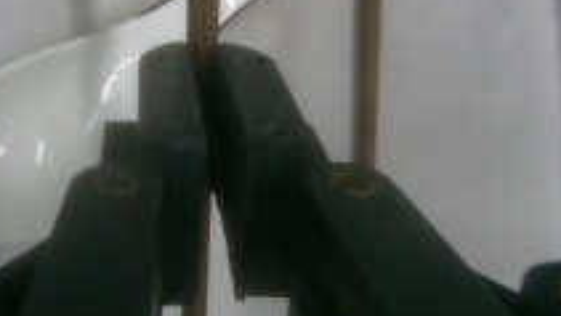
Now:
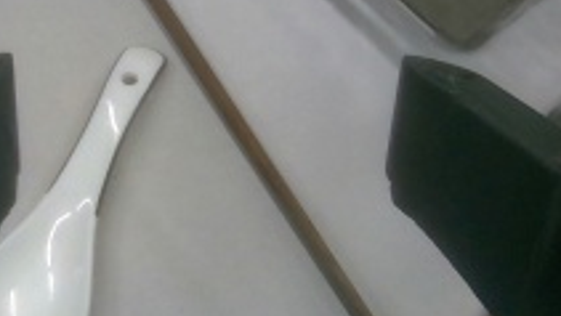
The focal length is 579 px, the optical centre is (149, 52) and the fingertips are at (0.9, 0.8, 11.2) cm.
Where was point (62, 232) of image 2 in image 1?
[128, 74]
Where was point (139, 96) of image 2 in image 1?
out of view
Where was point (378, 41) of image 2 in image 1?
out of view
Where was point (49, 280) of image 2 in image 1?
[92, 117]
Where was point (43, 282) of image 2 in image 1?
[86, 118]
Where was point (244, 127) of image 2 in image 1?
[374, 54]
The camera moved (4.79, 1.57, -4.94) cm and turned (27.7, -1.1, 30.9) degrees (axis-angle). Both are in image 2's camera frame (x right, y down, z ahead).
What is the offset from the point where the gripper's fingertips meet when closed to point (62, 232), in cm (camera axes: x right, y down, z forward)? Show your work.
Same point in image 1: (128, 74)
Lens distortion: small
Without the rotation = (128, 74) rotated by (-27.7, 1.1, -30.9) degrees = (236, 375)
Disparity in x = 236 - 62 = 174 px
Pixels from centre = 236 - 149 = 87 px
Depth = (focal length · move right - pixels from centre · move ahead) / disparity = (579 · 4.79 - 87 · (-4.94)) / 174 = (2773.41 - (-429.78)) / 174 = 3203.19 / 174 = 18.4 cm
Right of the camera = (x - centre x) · depth / focal length = (62 - 149) · 18.4 / 579 = -2.8 cm
Down from the camera = (y - centre y) · depth / focal length = (232 - 52) · 18.4 / 579 = 5.7 cm
Offset = (right, down, depth) - fingertips = (-2.8, 5.7, 18.4) - (0.9, 0.8, 11.2) = (-3.7, 4.9, 7.2) cm
Between the fingers? no
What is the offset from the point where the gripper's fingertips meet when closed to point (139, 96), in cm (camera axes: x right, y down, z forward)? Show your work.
Same point in image 1: out of view, so can't triangulate
Depth ≈ 20.5 cm
Right of the camera = (x - centre x) · depth / focal length = (139 - 149) · 20.5 / 579 = -0.4 cm
Down from the camera = (y - centre y) · depth / focal length = (96 - 52) · 20.5 / 579 = 1.6 cm
Offset = (right, down, depth) - fingertips = (-0.4, 1.6, 20.5) - (0.9, 0.8, 11.2) = (-1.3, 0.8, 9.3) cm
Between the fingers? no
